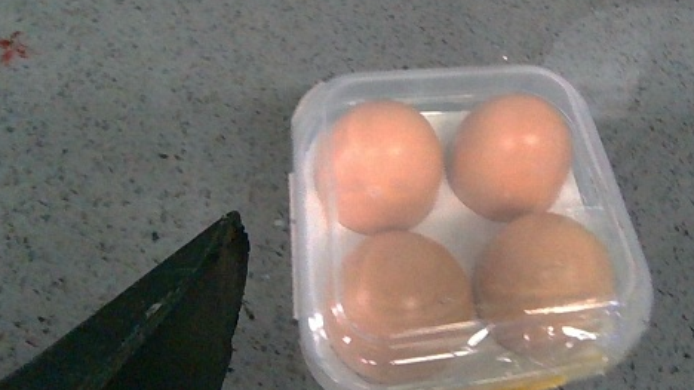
Of the box at [381, 368] and the egg at [378, 172], the smaller one in real life is the egg.
For the box at [381, 368] to end up where the egg at [378, 172] is, the camera-frame move is 0.2 cm to the left, 4.9 cm up and 1.8 cm forward.
